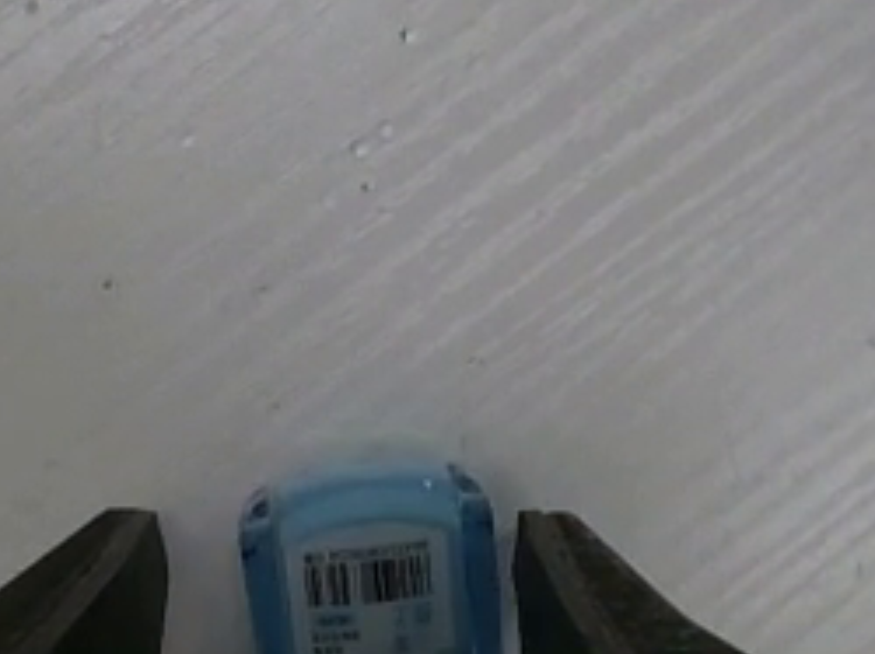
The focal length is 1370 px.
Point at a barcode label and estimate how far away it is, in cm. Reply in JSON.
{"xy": [372, 575], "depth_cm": 14.1}
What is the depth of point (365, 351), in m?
0.15
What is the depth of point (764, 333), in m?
0.15
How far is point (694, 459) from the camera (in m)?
0.15
